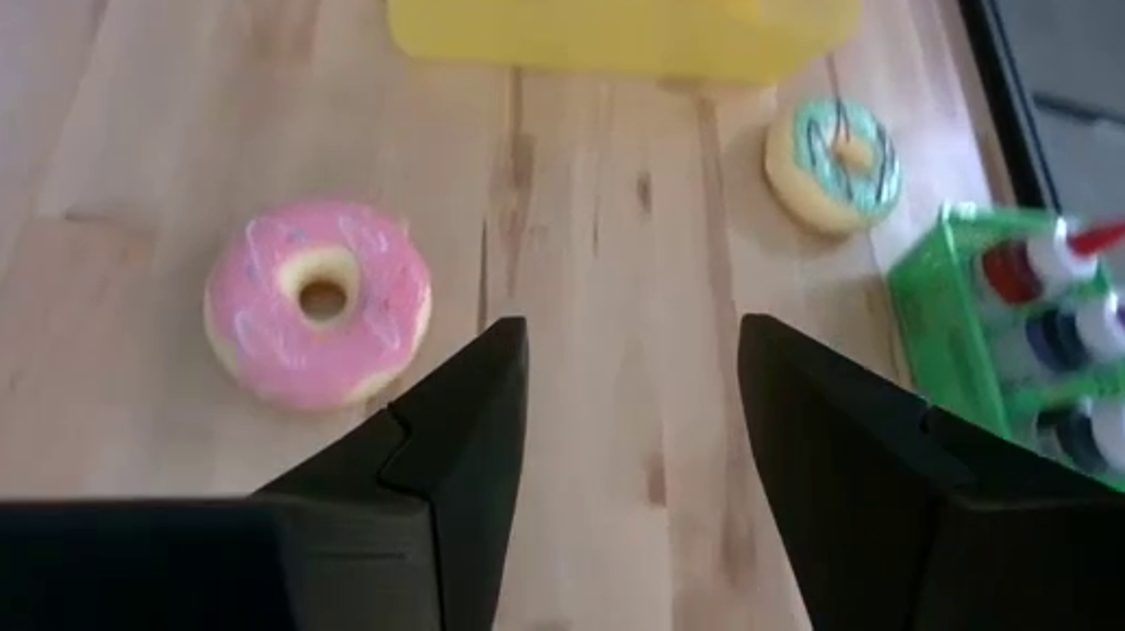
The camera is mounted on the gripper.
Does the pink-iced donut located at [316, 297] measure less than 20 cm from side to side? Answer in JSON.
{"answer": true}
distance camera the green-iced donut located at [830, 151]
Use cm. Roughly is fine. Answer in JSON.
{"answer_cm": 39}
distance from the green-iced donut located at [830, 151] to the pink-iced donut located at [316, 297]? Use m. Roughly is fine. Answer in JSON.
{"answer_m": 0.28}
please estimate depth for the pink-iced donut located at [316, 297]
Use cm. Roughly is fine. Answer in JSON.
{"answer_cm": 28}
